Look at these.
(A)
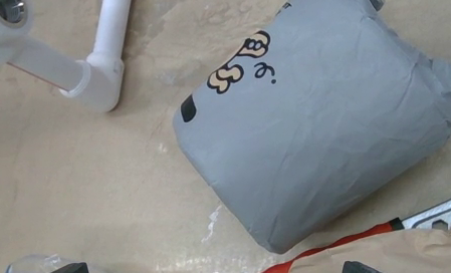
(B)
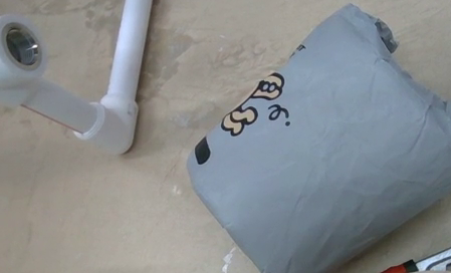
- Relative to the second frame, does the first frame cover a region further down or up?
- down
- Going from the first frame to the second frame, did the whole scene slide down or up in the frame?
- down
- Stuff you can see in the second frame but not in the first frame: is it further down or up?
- up
